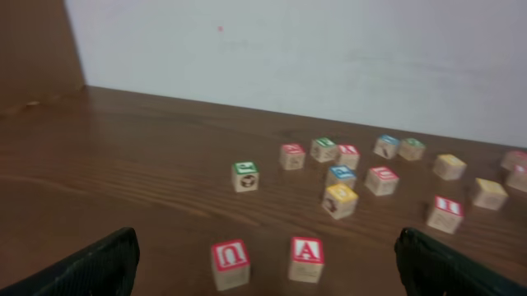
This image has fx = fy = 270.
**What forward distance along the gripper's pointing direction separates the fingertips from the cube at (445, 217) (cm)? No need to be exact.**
around 19 centimeters

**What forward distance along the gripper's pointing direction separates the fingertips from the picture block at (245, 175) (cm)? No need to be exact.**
around 24 centimeters

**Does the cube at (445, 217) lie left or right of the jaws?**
right

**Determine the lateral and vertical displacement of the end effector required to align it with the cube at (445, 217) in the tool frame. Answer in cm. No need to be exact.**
23 centimeters right, 15 centimeters down

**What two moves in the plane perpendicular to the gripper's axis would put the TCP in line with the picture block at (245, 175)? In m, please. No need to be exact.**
0.03 meters left, 0.12 meters down

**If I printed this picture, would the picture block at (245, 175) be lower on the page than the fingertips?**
no

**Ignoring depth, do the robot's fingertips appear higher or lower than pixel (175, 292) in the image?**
higher

